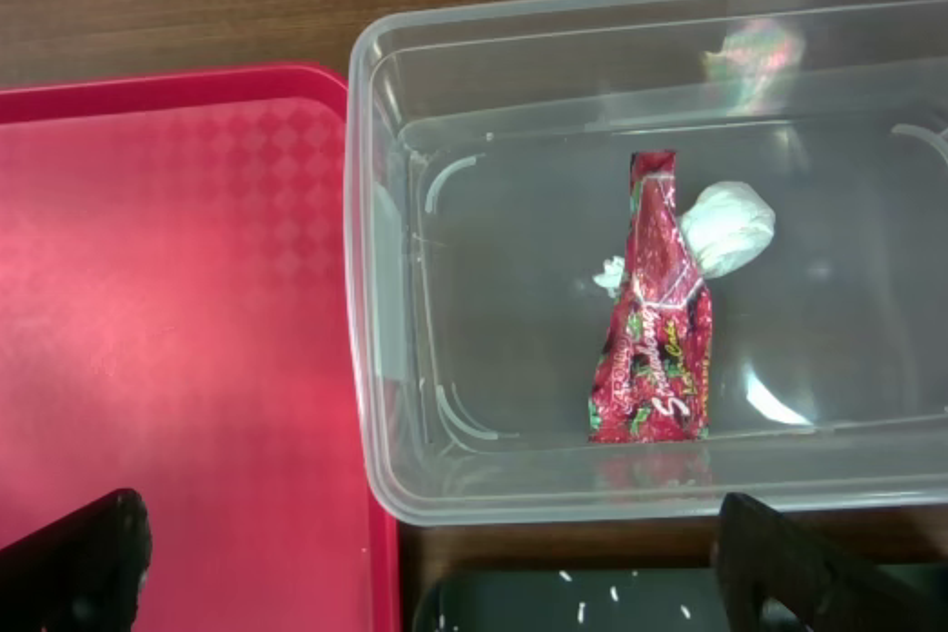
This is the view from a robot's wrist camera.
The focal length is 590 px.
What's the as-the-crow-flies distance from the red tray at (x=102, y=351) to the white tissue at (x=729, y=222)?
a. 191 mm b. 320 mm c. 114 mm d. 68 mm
b.
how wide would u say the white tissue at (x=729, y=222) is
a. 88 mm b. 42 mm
b.
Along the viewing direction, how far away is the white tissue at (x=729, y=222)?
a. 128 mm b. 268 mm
b.
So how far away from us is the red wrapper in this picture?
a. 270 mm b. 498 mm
a.
